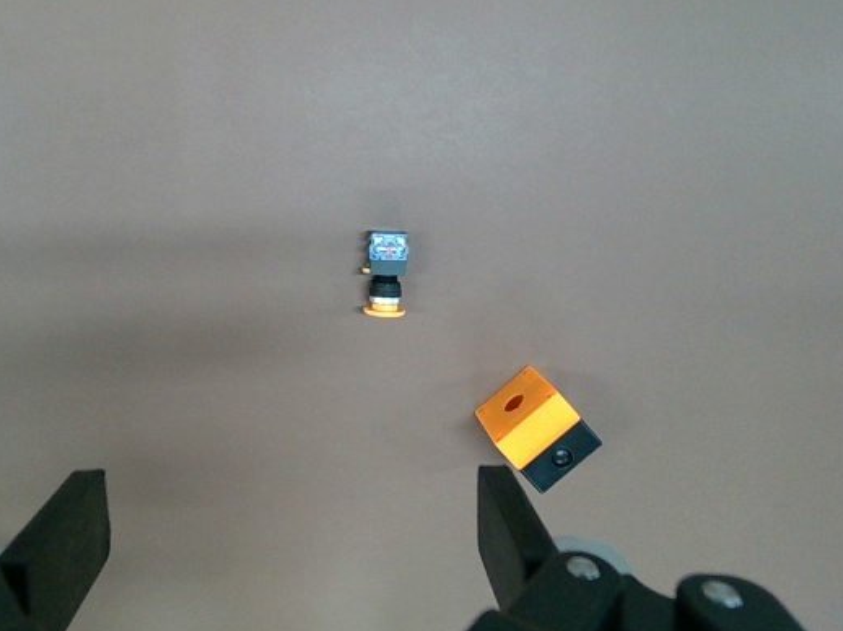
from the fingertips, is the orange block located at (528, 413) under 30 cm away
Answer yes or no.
no

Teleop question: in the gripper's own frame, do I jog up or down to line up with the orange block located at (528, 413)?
down

